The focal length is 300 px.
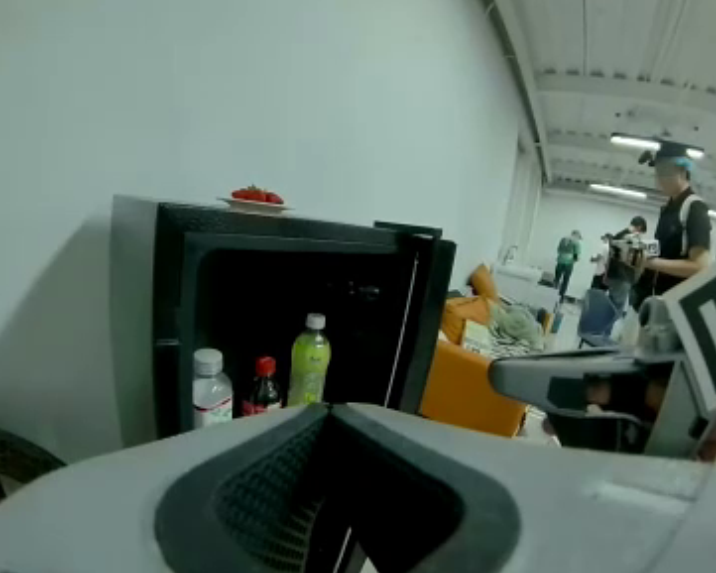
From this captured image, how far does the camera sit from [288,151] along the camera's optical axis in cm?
70.8

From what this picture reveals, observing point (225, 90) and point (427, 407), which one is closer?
point (225, 90)

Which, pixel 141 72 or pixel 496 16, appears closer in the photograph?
pixel 141 72

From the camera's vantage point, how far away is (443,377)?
140.7 cm

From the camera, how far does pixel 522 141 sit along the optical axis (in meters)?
3.46

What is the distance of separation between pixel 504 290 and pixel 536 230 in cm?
348.1

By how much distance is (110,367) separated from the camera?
487 mm

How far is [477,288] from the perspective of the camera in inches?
95.40

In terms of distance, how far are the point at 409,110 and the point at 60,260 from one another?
1259 millimetres

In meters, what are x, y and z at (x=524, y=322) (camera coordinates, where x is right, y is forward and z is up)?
(1.299, 2.221, -0.292)

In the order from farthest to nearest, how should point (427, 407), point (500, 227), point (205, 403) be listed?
1. point (500, 227)
2. point (427, 407)
3. point (205, 403)

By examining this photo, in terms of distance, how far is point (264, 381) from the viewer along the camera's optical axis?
1.424 feet

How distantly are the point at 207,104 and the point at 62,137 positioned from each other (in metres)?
0.29

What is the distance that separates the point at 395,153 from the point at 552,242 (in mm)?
5730

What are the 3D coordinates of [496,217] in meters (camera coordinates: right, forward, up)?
(1.411, 2.868, 0.680)

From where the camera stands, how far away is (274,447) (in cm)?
8.0

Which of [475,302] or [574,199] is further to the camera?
[574,199]

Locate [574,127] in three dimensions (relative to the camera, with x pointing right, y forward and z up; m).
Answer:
(3.153, 3.500, 2.181)

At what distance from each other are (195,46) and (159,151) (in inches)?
9.15

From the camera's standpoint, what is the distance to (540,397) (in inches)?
6.71

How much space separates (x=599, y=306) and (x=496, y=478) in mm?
3285

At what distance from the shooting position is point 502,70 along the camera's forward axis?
86.21 inches

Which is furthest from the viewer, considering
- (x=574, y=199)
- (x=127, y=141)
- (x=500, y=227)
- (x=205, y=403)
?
(x=574, y=199)
